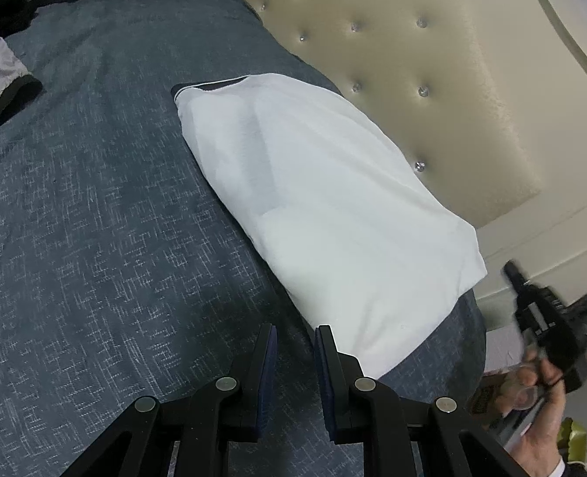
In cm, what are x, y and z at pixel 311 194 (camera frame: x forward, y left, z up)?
(23.9, -1.6, 4.0)

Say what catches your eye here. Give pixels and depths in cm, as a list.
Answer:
- bed (74, 246): 17.8 cm

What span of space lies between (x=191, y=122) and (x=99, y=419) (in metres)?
0.294

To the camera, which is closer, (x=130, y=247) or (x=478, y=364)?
(x=130, y=247)

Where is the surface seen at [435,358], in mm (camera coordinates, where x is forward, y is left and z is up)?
(294, -187, -153)

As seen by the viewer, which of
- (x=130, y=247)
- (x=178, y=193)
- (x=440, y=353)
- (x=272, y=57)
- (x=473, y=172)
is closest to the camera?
(x=130, y=247)

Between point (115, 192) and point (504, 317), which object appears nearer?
point (115, 192)

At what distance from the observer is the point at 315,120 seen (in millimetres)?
300

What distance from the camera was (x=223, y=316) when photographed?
0.216 metres

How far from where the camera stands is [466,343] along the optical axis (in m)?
0.343

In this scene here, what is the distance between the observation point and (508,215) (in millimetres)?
359

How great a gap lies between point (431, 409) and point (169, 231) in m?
0.235

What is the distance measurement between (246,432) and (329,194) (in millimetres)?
217

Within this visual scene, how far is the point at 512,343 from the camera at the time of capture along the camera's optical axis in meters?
0.449

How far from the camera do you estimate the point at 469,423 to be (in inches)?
1.92

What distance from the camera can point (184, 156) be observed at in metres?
0.273

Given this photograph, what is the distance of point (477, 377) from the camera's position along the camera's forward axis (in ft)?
1.110

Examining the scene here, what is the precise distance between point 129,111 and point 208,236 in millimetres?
207
